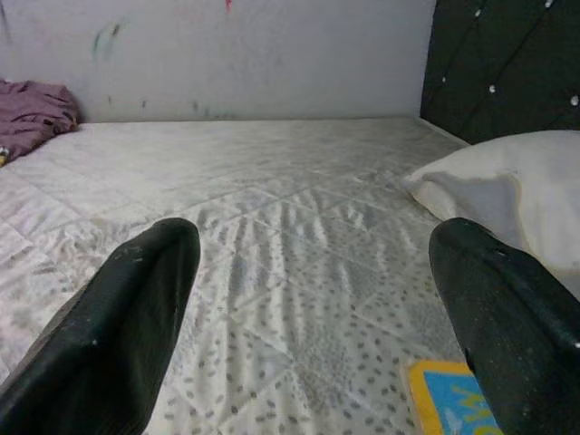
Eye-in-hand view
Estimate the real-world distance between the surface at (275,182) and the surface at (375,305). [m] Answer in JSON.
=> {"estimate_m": 0.425}
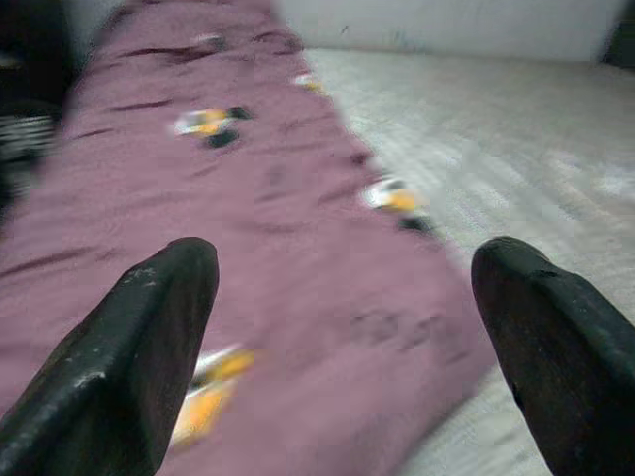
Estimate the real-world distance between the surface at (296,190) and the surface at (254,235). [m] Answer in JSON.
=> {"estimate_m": 0.106}
